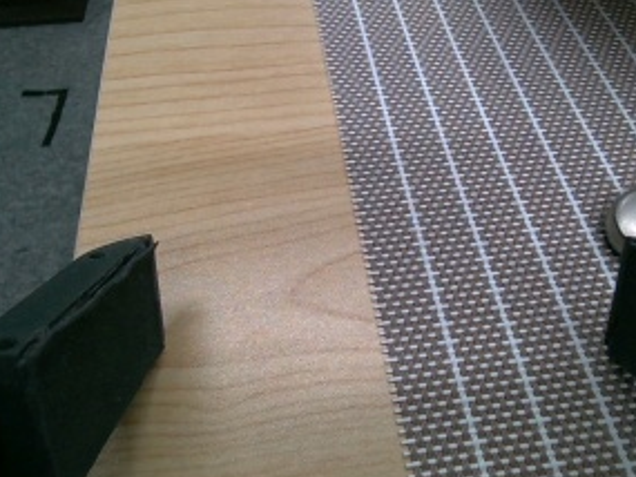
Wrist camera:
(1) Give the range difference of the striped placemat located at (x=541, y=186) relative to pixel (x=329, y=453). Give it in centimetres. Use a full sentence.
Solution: The additional distance from the camera to the striped placemat located at (x=541, y=186), beyond pixel (x=329, y=453), is 2.7 centimeters.
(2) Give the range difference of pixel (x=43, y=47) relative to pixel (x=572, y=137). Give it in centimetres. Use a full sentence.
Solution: The additional distance from the camera to pixel (x=43, y=47), beyond pixel (x=572, y=137), is 104.3 centimeters.
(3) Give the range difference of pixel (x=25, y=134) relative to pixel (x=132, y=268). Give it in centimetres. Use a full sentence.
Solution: The additional distance from the camera to pixel (x=25, y=134), beyond pixel (x=132, y=268), is 94.8 centimeters.
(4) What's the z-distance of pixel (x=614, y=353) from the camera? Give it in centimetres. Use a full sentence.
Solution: Along the camera's viewing axis, pixel (x=614, y=353) is 9.2 centimeters out.
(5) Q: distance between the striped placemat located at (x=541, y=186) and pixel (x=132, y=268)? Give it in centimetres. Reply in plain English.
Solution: Straight-line distance, the striped placemat located at (x=541, y=186) to pixel (x=132, y=268): 9.2 centimeters.
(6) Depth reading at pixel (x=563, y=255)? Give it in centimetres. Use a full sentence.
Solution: From the lens, pixel (x=563, y=255) is about 10.5 centimeters away.
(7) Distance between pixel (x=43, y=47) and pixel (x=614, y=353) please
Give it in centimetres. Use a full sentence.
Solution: The direct distance between pixel (x=43, y=47) and pixel (x=614, y=353) works out to 137.0 centimeters.
